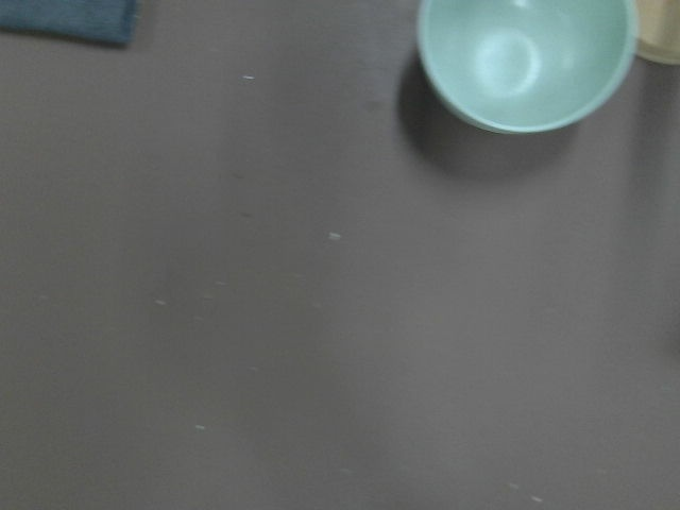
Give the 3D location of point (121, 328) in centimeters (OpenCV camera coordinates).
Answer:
(-14.9, 5.1, 33.4)

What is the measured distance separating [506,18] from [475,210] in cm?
12.9

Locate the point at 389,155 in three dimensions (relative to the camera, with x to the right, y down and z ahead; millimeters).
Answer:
(33, -66, 332)

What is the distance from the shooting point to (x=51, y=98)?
13.34 inches

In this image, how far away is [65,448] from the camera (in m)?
0.333

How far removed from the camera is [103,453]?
333 mm

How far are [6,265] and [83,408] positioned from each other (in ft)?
0.367

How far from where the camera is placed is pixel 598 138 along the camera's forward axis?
13.05 inches

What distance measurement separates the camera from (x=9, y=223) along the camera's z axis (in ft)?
1.106

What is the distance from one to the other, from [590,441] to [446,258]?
0.510ft

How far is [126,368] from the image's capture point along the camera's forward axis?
1.094 ft

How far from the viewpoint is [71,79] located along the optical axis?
339 mm

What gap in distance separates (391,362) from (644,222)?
194 mm

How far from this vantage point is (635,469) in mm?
328

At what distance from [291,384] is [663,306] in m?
0.255

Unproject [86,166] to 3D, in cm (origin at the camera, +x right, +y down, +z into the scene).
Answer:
(-17.5, -6.0, 33.7)

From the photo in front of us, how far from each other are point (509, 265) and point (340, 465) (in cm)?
17.6

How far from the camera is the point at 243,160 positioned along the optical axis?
0.334 metres
